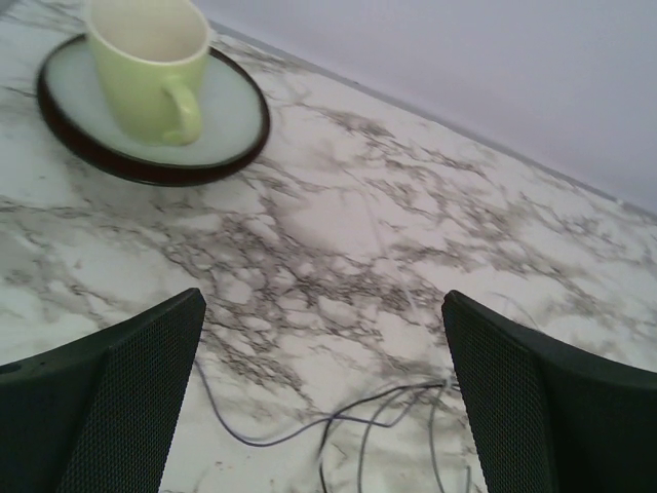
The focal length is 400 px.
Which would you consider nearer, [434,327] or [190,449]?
[190,449]

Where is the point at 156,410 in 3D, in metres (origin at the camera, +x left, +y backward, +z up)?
(0.047, -0.110, -0.045)

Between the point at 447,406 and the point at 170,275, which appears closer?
the point at 170,275

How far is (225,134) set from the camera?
387 millimetres

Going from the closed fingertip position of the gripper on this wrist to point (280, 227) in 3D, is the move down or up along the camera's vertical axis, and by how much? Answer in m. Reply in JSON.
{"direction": "up", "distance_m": 0.037}

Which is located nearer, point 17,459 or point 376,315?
point 17,459

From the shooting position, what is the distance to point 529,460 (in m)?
0.087

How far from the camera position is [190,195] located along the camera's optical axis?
364 millimetres

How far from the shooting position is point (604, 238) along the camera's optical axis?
58.9 centimetres

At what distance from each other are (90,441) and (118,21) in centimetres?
31.5

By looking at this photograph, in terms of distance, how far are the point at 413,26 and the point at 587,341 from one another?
44.3 centimetres

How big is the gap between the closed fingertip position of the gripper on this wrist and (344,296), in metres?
0.226

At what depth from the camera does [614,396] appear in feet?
0.202

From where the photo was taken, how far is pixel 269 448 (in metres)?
0.285

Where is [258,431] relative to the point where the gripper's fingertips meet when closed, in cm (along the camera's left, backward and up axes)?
(4.4, -13.8, -11.4)

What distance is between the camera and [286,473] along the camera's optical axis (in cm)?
28.1

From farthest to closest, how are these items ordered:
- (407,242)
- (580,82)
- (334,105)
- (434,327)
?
(580,82), (334,105), (407,242), (434,327)

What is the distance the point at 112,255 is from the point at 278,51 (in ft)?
1.204

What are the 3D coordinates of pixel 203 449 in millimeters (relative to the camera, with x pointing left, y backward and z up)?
(84, -270, -136)

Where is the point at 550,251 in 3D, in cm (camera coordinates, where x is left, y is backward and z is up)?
(-29.3, -52.6, -0.4)

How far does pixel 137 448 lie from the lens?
99 millimetres

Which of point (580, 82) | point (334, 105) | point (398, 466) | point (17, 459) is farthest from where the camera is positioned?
point (580, 82)

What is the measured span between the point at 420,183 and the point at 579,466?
446 mm

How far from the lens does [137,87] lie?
0.282m

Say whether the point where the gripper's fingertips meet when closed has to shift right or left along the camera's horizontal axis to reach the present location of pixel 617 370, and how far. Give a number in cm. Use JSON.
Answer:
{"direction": "right", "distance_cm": 6.2}

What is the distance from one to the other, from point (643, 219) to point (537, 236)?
0.940 ft

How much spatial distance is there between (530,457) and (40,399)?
0.315 feet
